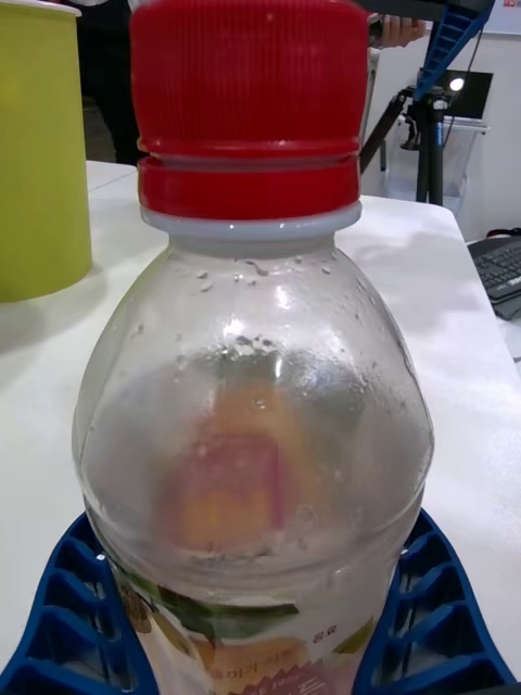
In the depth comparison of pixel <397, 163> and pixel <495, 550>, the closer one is pixel <495, 550>.
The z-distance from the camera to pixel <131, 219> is twenty-four inches.
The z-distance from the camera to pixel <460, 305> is eighteen inches.
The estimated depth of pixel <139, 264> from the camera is nineteen inches.
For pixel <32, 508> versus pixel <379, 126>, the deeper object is pixel <379, 126>.
